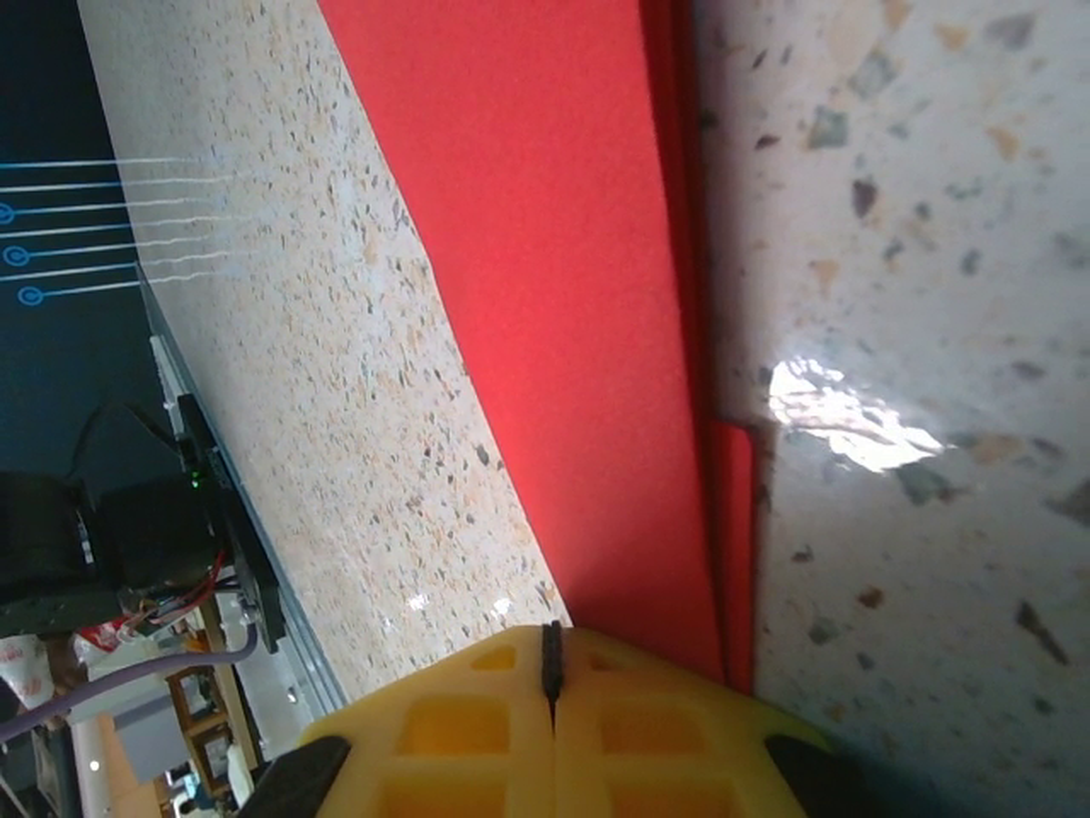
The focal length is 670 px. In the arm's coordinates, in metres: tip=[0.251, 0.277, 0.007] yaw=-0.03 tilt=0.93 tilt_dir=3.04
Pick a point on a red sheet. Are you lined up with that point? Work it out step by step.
Red sheet: pixel (532, 140)
Where the gripper would land if lowered straight down: (588, 646)
Error right in the picture ≈ -0.003 m
Error up in the picture ≈ 0.067 m
Picture right, in the arm's axes = (cos(yaw), sin(yaw)) = (cos(-0.03), sin(-0.03)) = (1.000, -0.030)
Picture up, in the arm's axes = (-sin(yaw), cos(yaw)) = (0.030, 1.000)
Move = error right · picture right + error up · picture up = -0.003 · (1.000, -0.030) + 0.067 · (0.030, 1.000) = (-0.001, 0.067) m
Goal = tip + move = (0.251, 0.277) + (-0.001, 0.067) = (0.250, 0.344) m
Distance to move = √((-0.001)² + 0.067²) = 0.067 m
Lined up (within 0.02 m)? 0.067 ≥ 0.02, so no
